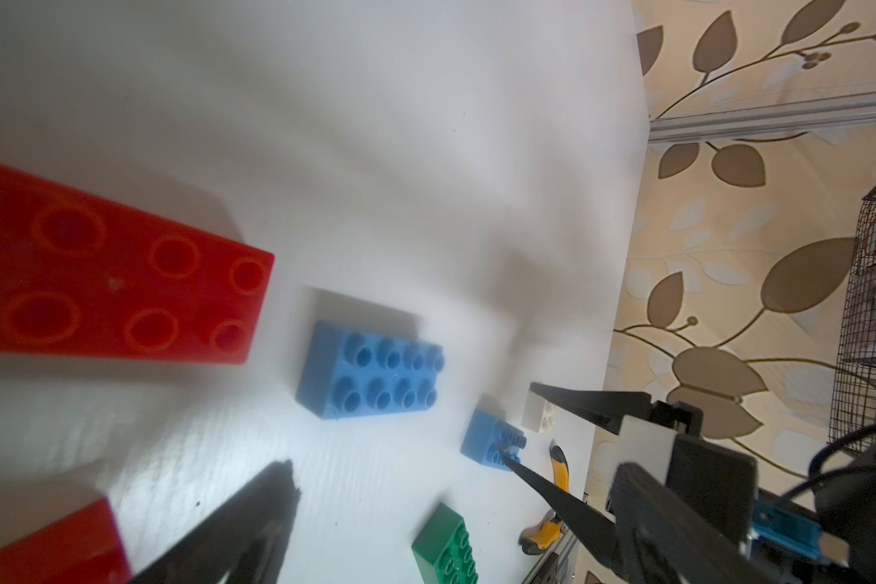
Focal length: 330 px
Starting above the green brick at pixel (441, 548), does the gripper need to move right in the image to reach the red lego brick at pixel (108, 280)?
No.
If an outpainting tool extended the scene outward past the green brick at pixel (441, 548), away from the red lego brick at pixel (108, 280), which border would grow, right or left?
Right.
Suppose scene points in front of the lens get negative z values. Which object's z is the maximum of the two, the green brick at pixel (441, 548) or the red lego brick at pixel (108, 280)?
The red lego brick.
